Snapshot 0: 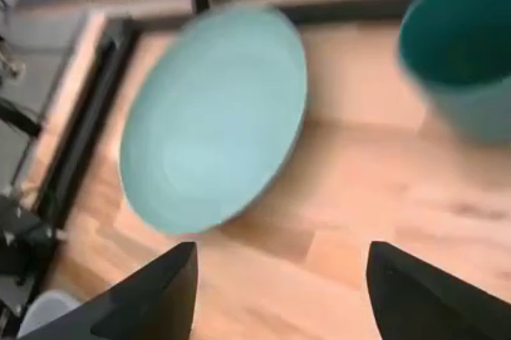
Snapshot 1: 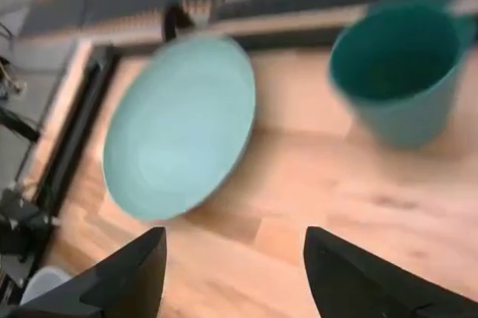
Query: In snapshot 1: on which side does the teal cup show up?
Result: Right
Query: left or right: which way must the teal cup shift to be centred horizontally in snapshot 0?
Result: Left
